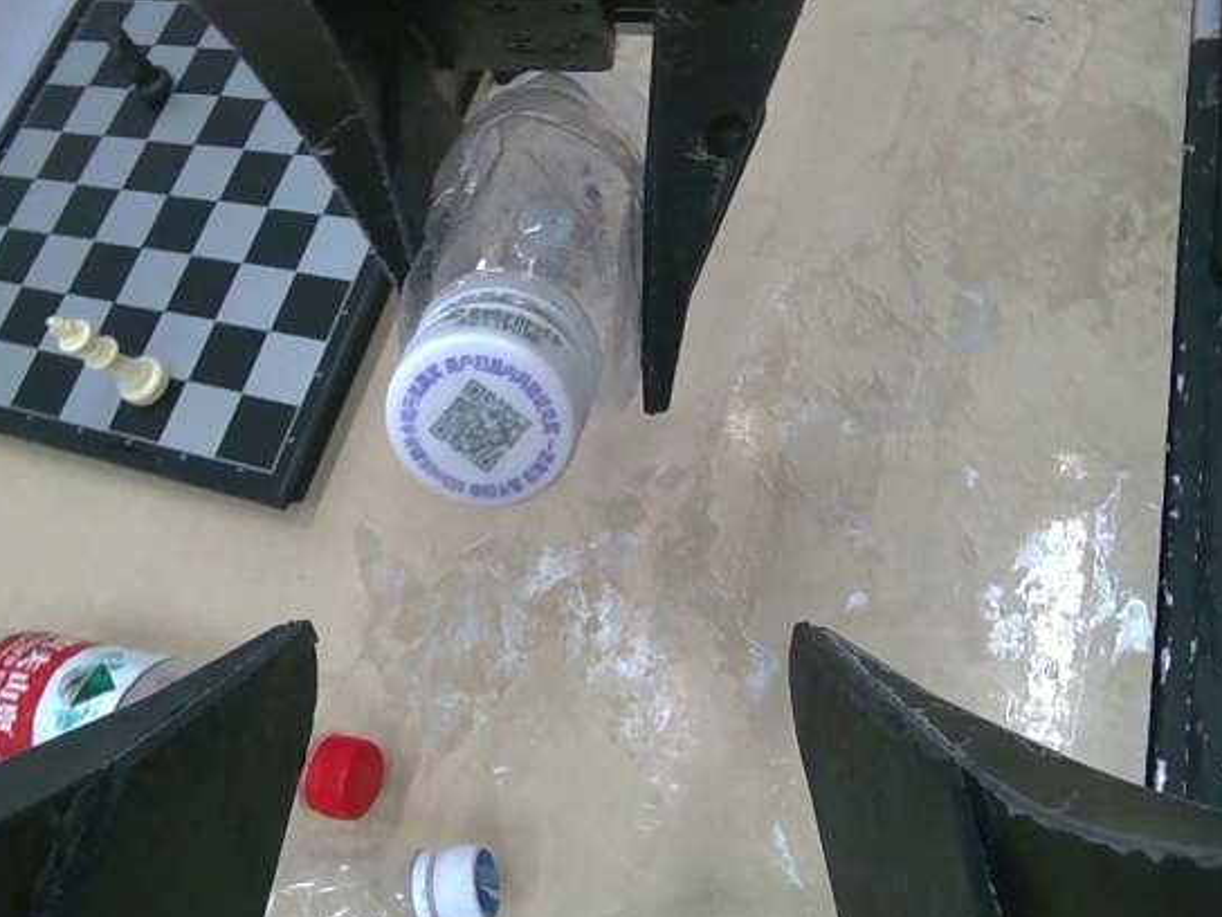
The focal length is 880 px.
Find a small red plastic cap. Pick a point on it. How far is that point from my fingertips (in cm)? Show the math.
Where the fingertips would meet: at (549, 648), depth ≈ 14.8 cm
Small red plastic cap: at (347, 765), depth ≈ 33.8 cm
Forward = object depth − fingertip depth = 33.8 − 14.8 = 19.0 cm
Right of the fingertips ≈ -8.9 cm
Down from the fingertips ≈ 7.7 cm
Straight-line distance = √(forward² + right² + down²) = √(19.0² + (-8.9)² + 7.7²) = 22.3 cm
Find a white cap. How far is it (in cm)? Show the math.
Position in the image: (452, 879)
Opposite edges: (413, 899), (499, 883)
Apparent size = √((499 − 413)² + (899 − 883)²) = 87 px
Physical size ≈ 3.2 cm
Depth = focal length × physical size ÷ apparent size = 880 × 3.2 ÷ 87 = 32.4 cm
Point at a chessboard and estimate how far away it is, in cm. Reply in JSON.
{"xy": [187, 228], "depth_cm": 48.3}
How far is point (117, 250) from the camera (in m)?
0.491
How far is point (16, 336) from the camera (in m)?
0.489
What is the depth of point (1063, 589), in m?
0.336
